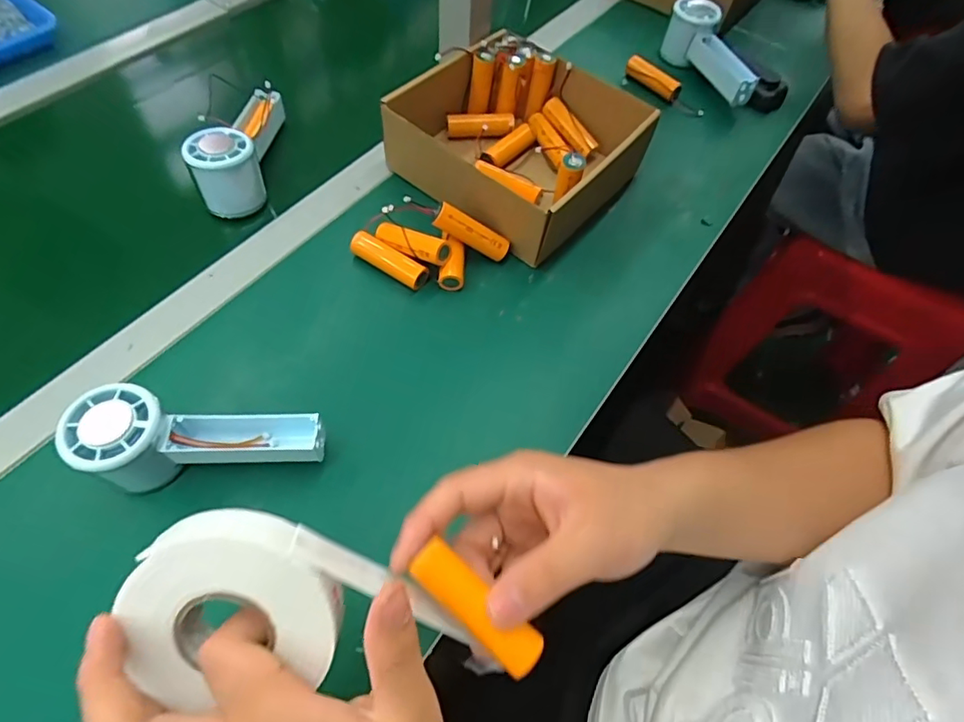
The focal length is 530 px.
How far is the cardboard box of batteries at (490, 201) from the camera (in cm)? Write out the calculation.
Opposite edges: (421, 75), (609, 202)
True span ≈ 22.3 cm
Span in the image = √((609 − 421)² + (202 − 75)²) = 227 px
Distance = focal length × true span ÷ span in the image = 530 × 22.3 ÷ 227 = 52.1 cm
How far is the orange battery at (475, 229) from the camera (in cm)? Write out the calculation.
Opposite edges: (437, 213), (507, 253)
True span ≈ 7.1 cm
Span in the image = √((507 − 437)² + (253 − 213)²) = 81 px
Distance = focal length × true span ÷ span in the image = 530 × 7.1 ÷ 81 = 46.5 cm
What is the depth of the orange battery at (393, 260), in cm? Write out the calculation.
Opposite edges: (351, 238), (425, 282)
True span ≈ 7.5 cm
Span in the image = √((425 − 351)² + (282 − 238)²) = 86 px
Distance = focal length × true span ÷ span in the image = 530 × 7.5 ÷ 86 = 46.2 cm
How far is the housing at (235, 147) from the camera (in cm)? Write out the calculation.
Opposite edges: (190, 176), (284, 110)
True span ≈ 10.9 cm
Span in the image = √((284 − 190)² + (176 − 110)²) = 115 px
Distance = focal length × true span ÷ span in the image = 530 × 10.9 ÷ 115 = 50.2 cm
